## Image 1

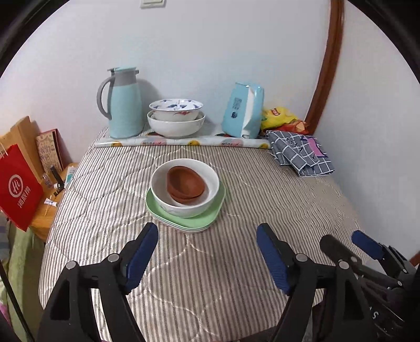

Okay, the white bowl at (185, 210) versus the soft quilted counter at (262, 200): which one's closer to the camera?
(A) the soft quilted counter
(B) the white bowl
(B)
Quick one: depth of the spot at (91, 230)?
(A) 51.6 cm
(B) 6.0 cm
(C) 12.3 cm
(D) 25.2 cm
(D)
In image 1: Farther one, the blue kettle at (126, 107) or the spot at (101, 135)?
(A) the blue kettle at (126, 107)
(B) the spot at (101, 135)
(B)
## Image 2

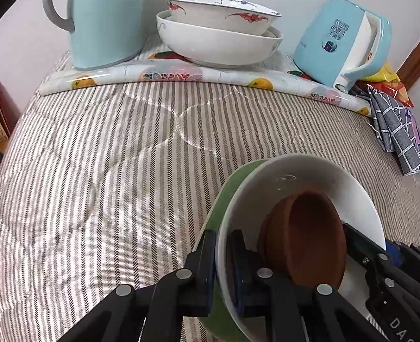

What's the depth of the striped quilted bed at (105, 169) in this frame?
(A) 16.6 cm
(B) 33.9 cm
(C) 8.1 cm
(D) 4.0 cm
(A)
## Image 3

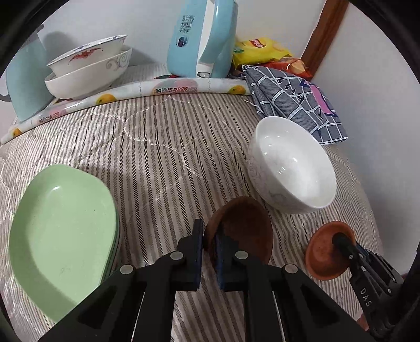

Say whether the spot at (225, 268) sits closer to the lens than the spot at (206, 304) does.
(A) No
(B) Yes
(B)
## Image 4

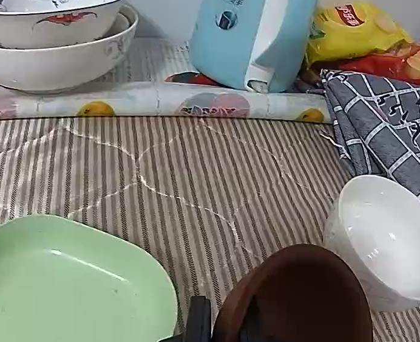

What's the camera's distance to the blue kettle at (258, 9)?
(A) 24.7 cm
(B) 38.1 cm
(B)
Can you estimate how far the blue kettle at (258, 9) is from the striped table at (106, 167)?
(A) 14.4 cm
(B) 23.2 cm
(B)
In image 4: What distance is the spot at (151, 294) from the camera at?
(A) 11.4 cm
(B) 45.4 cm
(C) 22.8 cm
(C)
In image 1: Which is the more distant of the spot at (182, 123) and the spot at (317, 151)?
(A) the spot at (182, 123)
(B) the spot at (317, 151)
(B)
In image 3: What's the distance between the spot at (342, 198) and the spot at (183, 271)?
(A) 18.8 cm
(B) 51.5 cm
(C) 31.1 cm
(C)
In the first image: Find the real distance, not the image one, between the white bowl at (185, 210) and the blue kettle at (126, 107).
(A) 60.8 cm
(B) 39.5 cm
(B)
